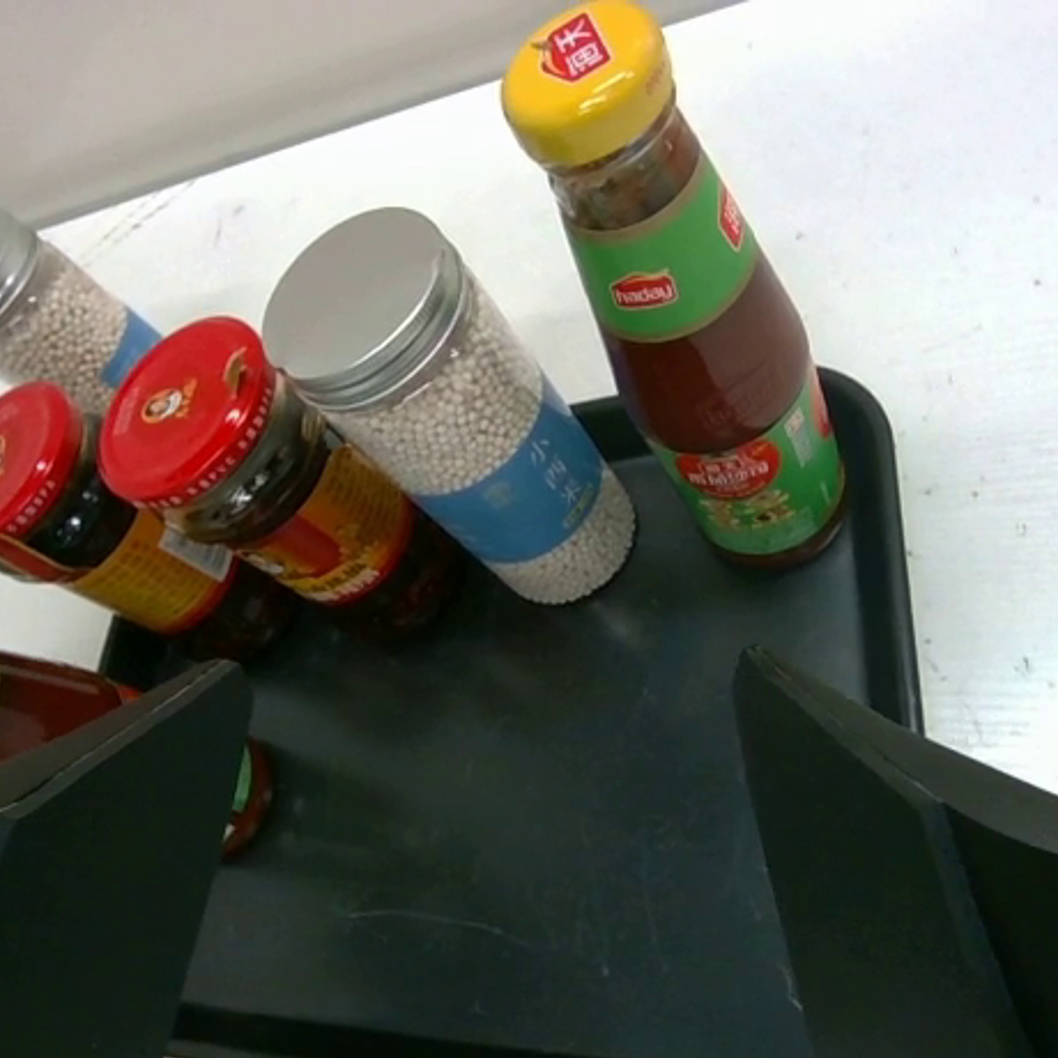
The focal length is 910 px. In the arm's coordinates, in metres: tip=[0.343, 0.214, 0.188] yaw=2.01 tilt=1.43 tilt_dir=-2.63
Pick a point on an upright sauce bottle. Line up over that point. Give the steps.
Upright sauce bottle: pixel (691, 300)
Going straight down, the gripper lands at: (744, 869)
Error right in the image ≈ 0.037 m, after correcting for the viewing angle (in raw pixels, the point is left of the landing spot)
Error up in the image ≈ 0.095 m
Image right, in the arm's axes = (cos(yaw), sin(yaw)) = (cos(2.01), sin(2.01)) = (-0.425, 0.905)
Image up, in the arm's axes = (-sin(yaw), cos(yaw)) = (-0.905, -0.425)
Move = error right * image right + error up * image up = 0.037 * (-0.425, 0.905) + 0.095 * (-0.905, -0.425) = (-0.102, -0.007) m
Target = tip + move = (0.343, 0.214) + (-0.102, -0.007) = (0.241, 0.207) m
Distance to move = sqrt((-0.102)^2 + (-0.007)^2) = 0.102 m
Already lined up (within 0.02 m)? 0.102 >= 0.02, so no
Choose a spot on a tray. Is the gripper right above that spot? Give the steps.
Tray: pixel (539, 852)
Going straight down, the gripper lands at: (744, 869)
Error right in the image ≈ -0.068 m
Error up in the image ≈ 0.013 m
Image right, in the arm's axes = (cos(yaw), sin(yaw)) = (cos(2.01), sin(2.01)) = (-0.425, 0.905)
Image up, in the arm's axes = (-sin(yaw), cos(yaw)) = (-0.905, -0.425)
Move = error right * image right + error up * image up = -0.068 * (-0.425, 0.905) + 0.013 * (-0.905, -0.425) = (0.017, -0.067) m
Target = tip + move = (0.343, 0.214) + (0.017, -0.067) = (0.360, 0.147) m
Distance to move = sqrt(0.017^2 + (-0.067)^2) = 0.069 m
Lined up (within 0.02 m)? 0.069 >= 0.02, so no
